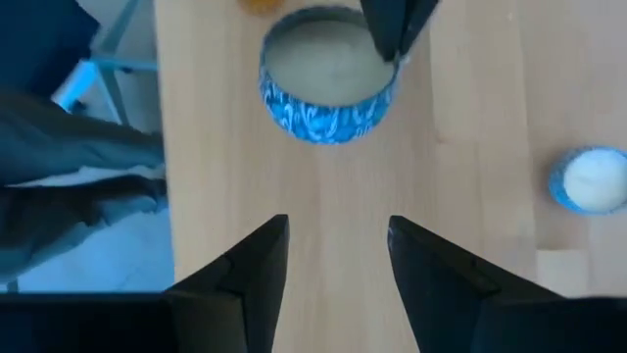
1. Please tell me the depth of pixel <160, 231> as seen from the camera. Use millimetres.
Roughly 1331 millimetres.
2. Check which of the pinched holder located at <328, 83> and pixel <611, 316> is farther from the camera.
The pinched holder located at <328, 83>.
3. Pixel <500, 286> is it farther from camera than pixel <225, 161>? Yes or no?
No.
